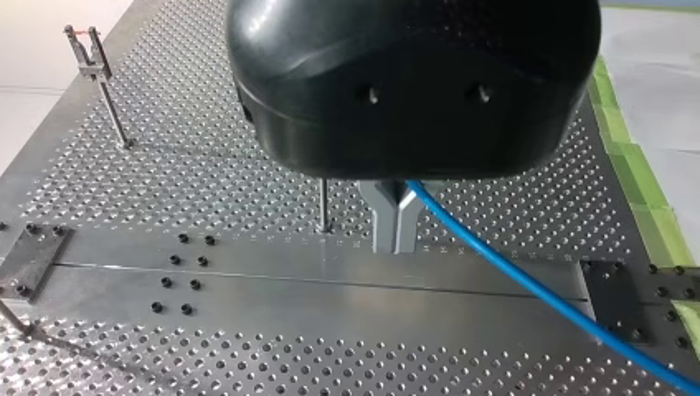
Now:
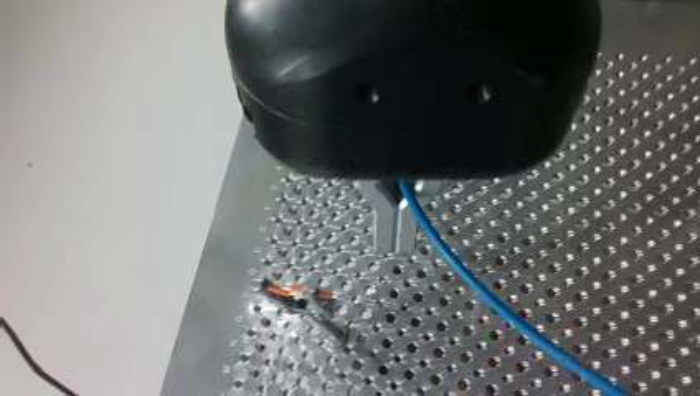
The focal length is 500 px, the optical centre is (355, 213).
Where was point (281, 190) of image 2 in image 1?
out of view
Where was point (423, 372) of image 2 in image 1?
out of view
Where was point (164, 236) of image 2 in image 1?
out of view
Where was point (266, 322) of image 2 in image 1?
out of view
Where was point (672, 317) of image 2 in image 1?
out of view
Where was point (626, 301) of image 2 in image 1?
out of view
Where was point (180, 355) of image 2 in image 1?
out of view
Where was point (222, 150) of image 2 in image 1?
out of view
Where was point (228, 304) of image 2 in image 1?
out of view
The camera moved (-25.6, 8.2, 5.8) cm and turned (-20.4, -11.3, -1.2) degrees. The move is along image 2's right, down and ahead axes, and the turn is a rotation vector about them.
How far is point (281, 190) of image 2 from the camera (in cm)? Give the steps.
Same point in image 1: out of view, so can't triangulate
Depth by eye ≈ 44.7 cm
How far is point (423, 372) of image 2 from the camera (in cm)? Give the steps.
Same point in image 1: out of view, so can't triangulate
Depth by eye ≈ 37.8 cm
